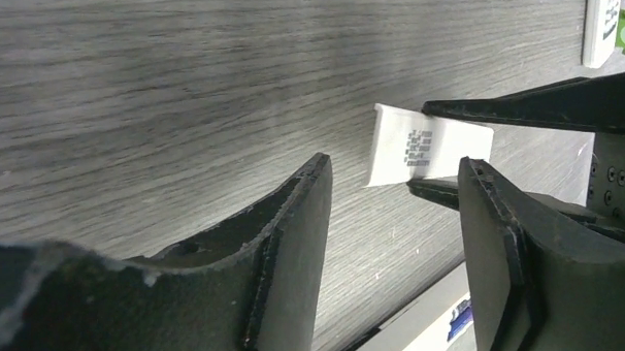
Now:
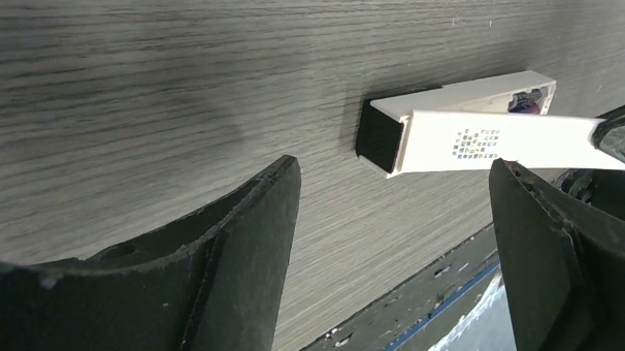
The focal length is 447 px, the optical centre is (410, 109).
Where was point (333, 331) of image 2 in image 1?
out of view
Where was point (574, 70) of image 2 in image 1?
hidden
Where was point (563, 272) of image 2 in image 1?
on the gripper
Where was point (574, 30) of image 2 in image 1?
hidden
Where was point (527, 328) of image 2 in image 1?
on the gripper
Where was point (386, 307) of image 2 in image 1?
out of view
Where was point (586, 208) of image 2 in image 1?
on the gripper
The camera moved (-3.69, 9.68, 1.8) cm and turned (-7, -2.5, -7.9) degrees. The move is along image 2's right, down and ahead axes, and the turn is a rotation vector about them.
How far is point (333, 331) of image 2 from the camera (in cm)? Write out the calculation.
Same point in image 1: out of view, so can't triangulate
Depth ≈ 25.2 cm
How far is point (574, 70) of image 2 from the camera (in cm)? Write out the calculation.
Same point in image 1: hidden, so can't triangulate
Depth ≈ 37.2 cm
